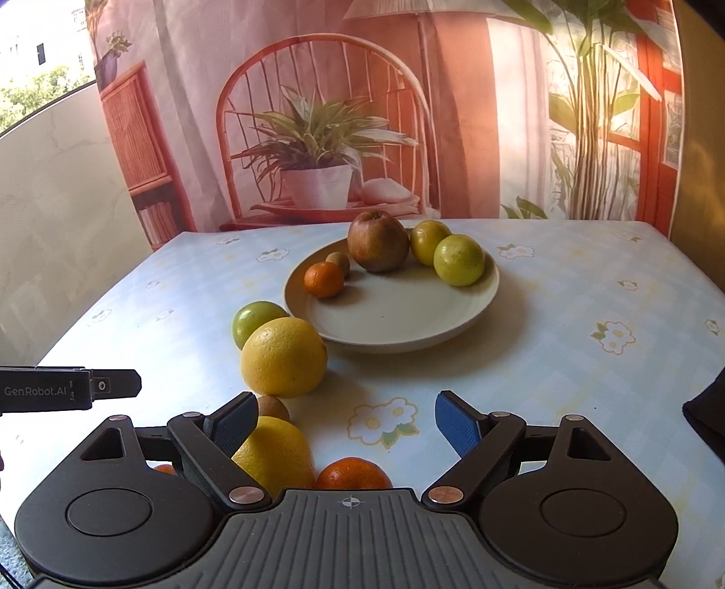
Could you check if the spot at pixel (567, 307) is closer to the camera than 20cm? no
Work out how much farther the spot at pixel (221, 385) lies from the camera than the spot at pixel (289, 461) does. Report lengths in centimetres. The gap is 11.1cm.
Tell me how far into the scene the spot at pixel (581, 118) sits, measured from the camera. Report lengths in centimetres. 38.5cm or so.
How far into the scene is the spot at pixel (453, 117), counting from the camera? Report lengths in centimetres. 45.7cm, roughly.
